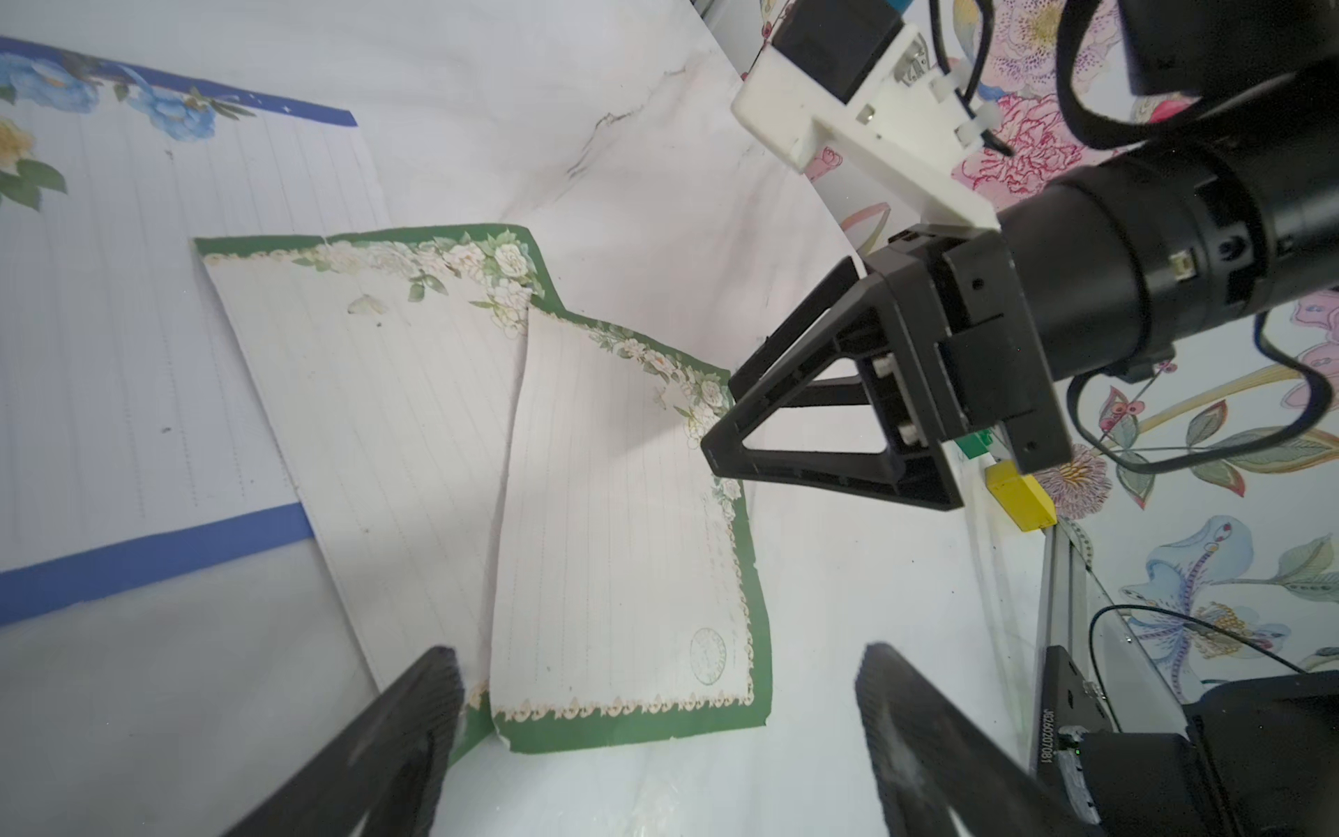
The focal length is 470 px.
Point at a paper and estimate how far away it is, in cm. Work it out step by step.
Pixel: (630, 617)
Edge pixels: (630, 331), (630, 742)
Span in the image = 742 - 331 = 411 px
Real span ≈ 16.9 cm
Depth = focal length * real span / span in the image = 470 * 16.9 / 411 = 19.3 cm
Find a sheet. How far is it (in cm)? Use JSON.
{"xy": [379, 323], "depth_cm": 17.1}
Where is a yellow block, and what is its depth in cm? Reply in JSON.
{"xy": [1020, 492], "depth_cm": 44.0}
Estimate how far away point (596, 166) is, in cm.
29.8
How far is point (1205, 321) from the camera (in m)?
0.118
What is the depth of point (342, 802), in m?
0.063
